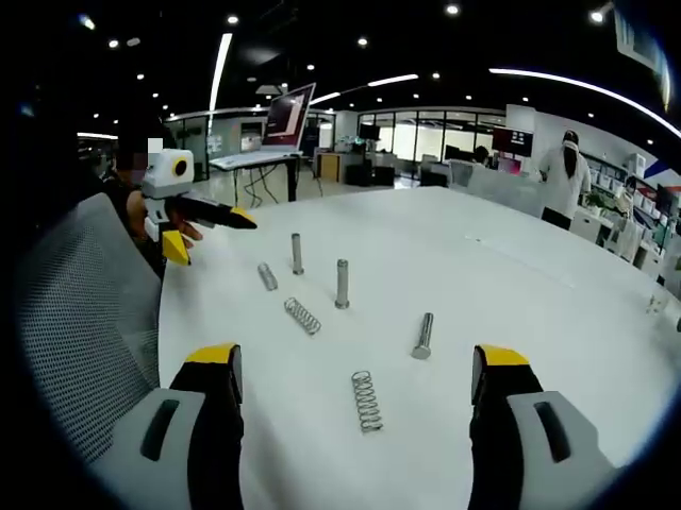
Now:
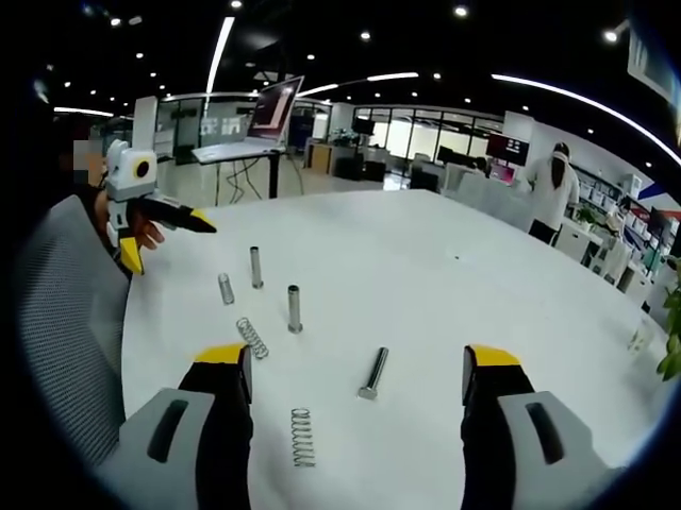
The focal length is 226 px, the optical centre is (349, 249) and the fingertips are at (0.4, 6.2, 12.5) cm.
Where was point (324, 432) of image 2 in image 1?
[386, 395]
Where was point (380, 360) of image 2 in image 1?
[427, 323]
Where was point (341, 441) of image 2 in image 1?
[403, 400]
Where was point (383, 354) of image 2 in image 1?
[429, 319]
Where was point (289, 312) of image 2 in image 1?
[337, 289]
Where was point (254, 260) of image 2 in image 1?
[296, 248]
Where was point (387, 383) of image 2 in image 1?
[436, 344]
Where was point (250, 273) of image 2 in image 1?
[290, 262]
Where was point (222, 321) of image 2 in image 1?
[268, 304]
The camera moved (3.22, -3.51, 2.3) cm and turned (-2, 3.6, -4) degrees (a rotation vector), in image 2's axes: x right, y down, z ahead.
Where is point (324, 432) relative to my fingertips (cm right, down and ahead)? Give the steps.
In image 1: (386, 395)
Lens distortion: too large to triangulate
Estimated depth: about 13.7 cm
Right of the camera: about -2.1 cm
Down from the camera: about 14.9 cm
Offset = (right, down, depth) - fingertips = (-2.1, 14.9, 13.7) - (0.4, 6.2, 12.5) = (-2.5, 8.7, 1.2) cm
Between the fingers? no
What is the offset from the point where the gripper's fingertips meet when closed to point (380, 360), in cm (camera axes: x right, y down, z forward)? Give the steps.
In image 1: (427, 323)
Lens distortion: too large to triangulate
Estimated depth: about 20.7 cm
Right of the camera: about 3.1 cm
Down from the camera: about 11.2 cm
Offset = (right, down, depth) - fingertips = (3.1, 11.2, 20.7) - (0.4, 6.2, 12.5) = (2.7, 5.0, 8.2) cm
Between the fingers? no
